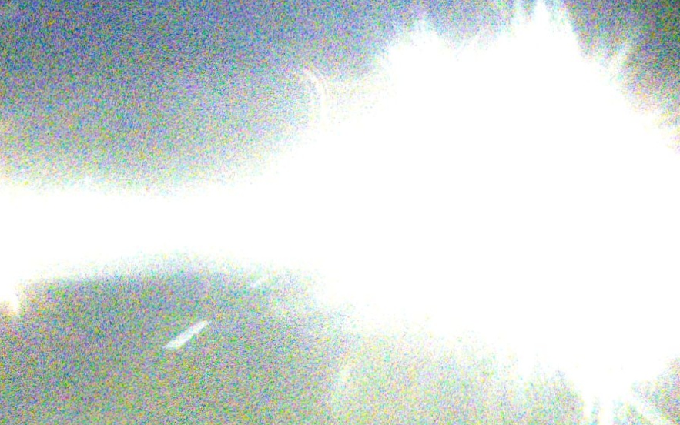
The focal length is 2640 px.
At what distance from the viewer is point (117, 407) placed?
1708 centimetres

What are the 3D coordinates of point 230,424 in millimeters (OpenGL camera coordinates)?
(-668, -1291, -16196)

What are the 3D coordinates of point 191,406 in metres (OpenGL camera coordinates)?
(-0.97, -1.26, -17.25)

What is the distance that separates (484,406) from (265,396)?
192 cm

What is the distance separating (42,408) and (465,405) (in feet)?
9.08

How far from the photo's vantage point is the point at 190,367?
19.9 metres

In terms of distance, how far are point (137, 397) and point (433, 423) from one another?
2.58 meters

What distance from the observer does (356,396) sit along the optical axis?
17.8 m

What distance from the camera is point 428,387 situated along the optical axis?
18925mm

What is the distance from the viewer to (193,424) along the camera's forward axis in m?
16.1

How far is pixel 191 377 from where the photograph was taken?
1974cm

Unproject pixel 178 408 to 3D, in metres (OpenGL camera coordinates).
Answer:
(-1.02, -1.23, -16.67)

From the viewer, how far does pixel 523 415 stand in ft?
54.2

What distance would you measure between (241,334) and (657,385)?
6885mm

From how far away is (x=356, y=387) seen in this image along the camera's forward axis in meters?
19.0

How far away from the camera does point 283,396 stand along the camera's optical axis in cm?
1791

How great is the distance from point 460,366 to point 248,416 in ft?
13.2
